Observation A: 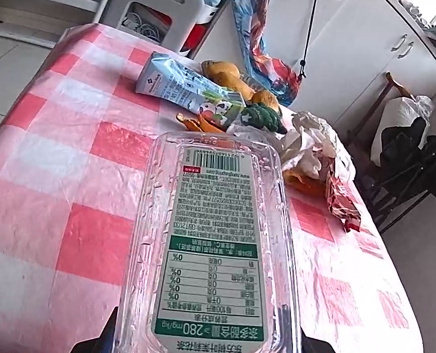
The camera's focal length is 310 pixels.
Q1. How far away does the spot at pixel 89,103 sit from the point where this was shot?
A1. From where the picture was taken, the spot at pixel 89,103 is about 0.283 meters away.

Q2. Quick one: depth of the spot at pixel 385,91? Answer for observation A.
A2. The spot at pixel 385,91 lies at roughly 1.420 meters from the camera.

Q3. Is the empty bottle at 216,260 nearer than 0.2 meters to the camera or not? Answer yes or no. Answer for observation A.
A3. Yes.

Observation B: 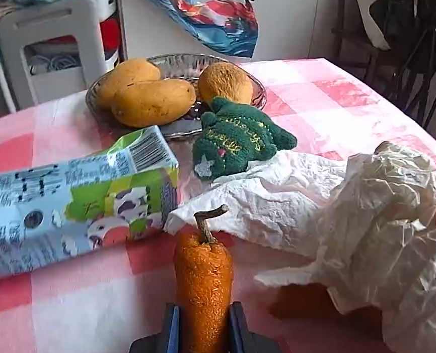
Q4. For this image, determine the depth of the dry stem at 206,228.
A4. The dry stem at 206,228 has a depth from the camera of 0.133 meters.

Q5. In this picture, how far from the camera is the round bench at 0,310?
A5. In this image, the depth of the round bench at 0,310 is roughly 0.123 meters.

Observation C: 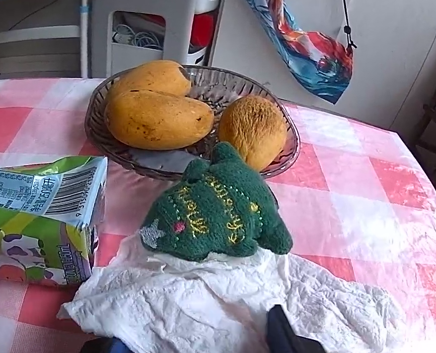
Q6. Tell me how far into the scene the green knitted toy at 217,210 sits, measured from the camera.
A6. From the lens, the green knitted toy at 217,210 is about 0.128 meters away.

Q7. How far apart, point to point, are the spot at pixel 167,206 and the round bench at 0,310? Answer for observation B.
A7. Between the spot at pixel 167,206 and the round bench at 0,310, the distance is 0.108 meters.

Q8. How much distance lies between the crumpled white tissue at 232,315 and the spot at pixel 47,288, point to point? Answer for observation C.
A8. The distance from the crumpled white tissue at 232,315 to the spot at pixel 47,288 is 0.082 meters.

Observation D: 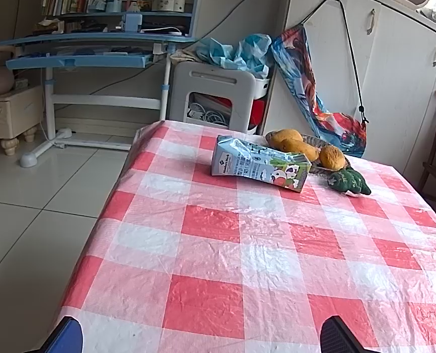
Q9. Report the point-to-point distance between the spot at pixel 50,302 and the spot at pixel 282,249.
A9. The segment joining the spot at pixel 50,302 and the spot at pixel 282,249 has a length of 0.640 meters.

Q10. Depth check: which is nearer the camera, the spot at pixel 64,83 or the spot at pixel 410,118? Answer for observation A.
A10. Of the spot at pixel 64,83 and the spot at pixel 410,118, the lower depth value goes to the spot at pixel 64,83.

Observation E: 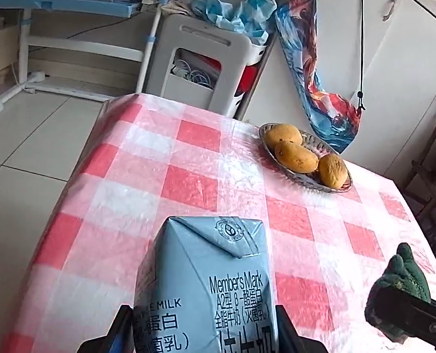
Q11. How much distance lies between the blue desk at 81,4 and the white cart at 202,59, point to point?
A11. The distance of the blue desk at 81,4 from the white cart at 202,59 is about 0.523 meters.

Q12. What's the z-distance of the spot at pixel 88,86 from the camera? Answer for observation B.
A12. The range from the camera to the spot at pixel 88,86 is 0.950 meters.

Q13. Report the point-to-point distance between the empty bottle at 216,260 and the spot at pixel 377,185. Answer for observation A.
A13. The empty bottle at 216,260 and the spot at pixel 377,185 are 1.422 meters apart.

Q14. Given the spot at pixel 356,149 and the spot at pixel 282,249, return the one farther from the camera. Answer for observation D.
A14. As for the spot at pixel 356,149 and the spot at pixel 282,249, the farther away is the spot at pixel 356,149.

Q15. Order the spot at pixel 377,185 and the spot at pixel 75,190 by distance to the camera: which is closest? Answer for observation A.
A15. Of the spot at pixel 377,185 and the spot at pixel 75,190, the lower depth value goes to the spot at pixel 75,190.

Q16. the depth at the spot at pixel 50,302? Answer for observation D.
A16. By my estimate, the spot at pixel 50,302 is 0.643 meters from the camera.

